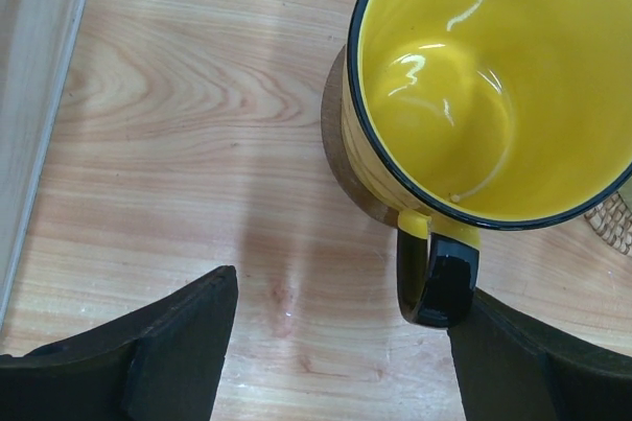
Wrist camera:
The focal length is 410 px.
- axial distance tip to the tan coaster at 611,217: 56 mm
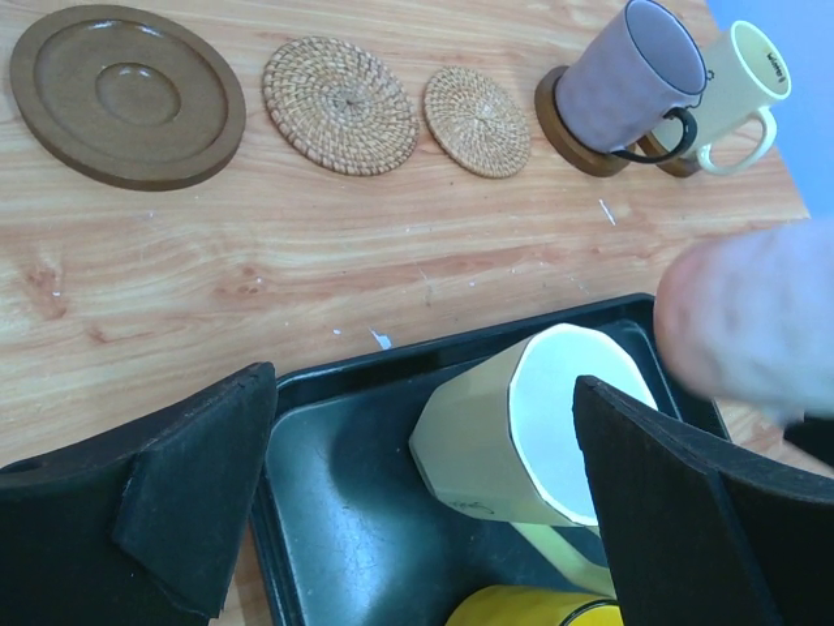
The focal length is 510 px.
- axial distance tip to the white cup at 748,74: 351 mm
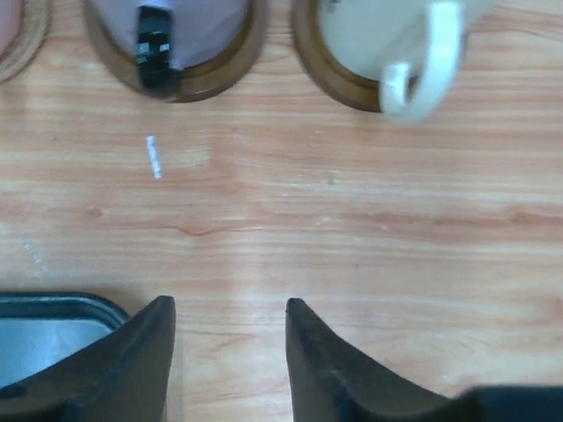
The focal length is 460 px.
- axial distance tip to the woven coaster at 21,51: 179 mm
